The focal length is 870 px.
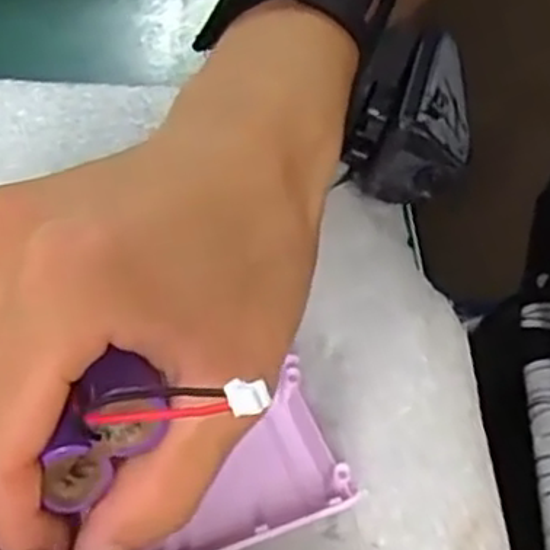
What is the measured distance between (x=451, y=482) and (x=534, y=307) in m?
0.150

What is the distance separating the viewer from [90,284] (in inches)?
6.89

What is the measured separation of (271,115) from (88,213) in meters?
0.069

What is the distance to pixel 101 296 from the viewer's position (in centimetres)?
17.6

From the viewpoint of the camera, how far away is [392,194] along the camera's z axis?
0.288m

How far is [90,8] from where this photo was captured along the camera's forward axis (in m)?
0.361

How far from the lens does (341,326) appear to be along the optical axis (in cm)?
27.0

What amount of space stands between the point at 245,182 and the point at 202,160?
12 mm

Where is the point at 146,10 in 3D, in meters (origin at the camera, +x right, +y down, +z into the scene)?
(-0.056, -0.115, 0.363)

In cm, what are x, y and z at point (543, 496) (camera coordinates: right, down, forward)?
(9.0, 7.4, 32.3)

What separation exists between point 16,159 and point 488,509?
7.16 inches

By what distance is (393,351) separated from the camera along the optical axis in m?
0.266

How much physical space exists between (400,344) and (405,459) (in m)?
0.035

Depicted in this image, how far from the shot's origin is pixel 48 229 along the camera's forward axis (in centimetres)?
17.8

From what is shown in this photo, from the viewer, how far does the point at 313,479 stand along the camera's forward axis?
240 millimetres

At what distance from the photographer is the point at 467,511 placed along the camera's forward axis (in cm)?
24.2

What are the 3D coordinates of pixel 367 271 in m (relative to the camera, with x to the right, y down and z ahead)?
(0.029, -0.002, 0.283)

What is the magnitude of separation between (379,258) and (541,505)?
0.105 meters
